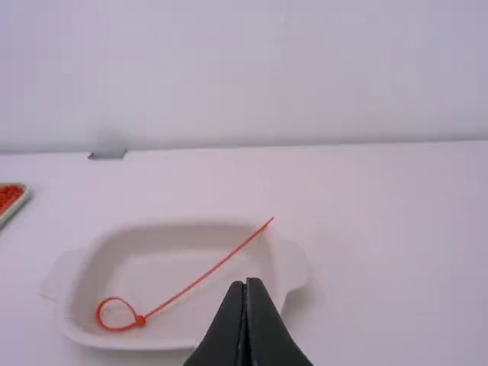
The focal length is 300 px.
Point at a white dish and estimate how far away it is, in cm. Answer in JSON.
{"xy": [141, 264], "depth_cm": 32.9}
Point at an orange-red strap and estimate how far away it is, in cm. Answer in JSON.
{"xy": [139, 319], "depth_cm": 27.0}
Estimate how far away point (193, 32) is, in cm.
47.7
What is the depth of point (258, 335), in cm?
6.1
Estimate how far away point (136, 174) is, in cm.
49.2
